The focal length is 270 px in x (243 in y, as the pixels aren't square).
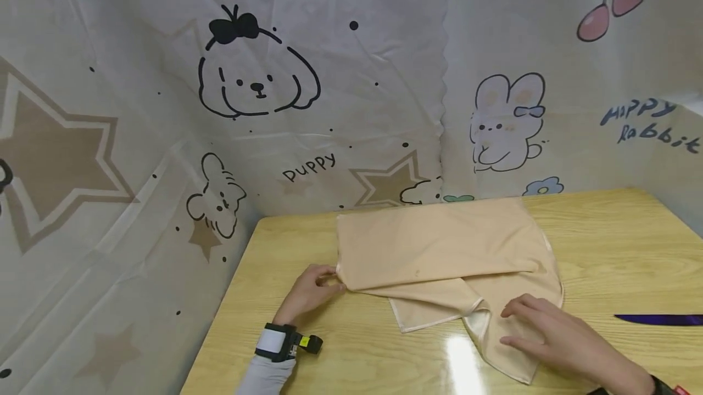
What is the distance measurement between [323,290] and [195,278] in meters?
0.272

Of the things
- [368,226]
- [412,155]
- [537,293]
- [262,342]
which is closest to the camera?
[262,342]

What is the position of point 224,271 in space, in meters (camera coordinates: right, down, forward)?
(-0.321, 0.196, 0.657)

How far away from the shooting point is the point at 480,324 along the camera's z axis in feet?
1.593

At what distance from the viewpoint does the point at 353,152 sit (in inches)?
24.28

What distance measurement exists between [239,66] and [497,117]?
0.507m

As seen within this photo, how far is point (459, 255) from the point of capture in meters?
0.584

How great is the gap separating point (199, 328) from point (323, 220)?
376mm

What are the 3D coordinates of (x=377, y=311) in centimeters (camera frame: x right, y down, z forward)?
(4.0, 25.0, 54.1)

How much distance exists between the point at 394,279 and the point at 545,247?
1.074 feet

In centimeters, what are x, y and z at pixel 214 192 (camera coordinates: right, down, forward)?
(-35.9, -1.4, 68.6)

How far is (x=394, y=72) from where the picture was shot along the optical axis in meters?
0.479

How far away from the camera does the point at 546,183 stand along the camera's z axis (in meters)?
0.671

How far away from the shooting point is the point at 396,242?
641 millimetres

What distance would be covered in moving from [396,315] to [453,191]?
1.218ft

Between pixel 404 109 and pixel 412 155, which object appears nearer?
pixel 404 109

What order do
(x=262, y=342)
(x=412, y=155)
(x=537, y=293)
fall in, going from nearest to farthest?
(x=262, y=342) < (x=537, y=293) < (x=412, y=155)

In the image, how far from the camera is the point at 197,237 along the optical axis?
58.4 cm

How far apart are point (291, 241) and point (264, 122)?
0.336 m

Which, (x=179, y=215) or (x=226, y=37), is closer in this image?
(x=226, y=37)

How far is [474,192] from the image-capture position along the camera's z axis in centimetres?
71.0

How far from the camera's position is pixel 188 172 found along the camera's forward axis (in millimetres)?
609
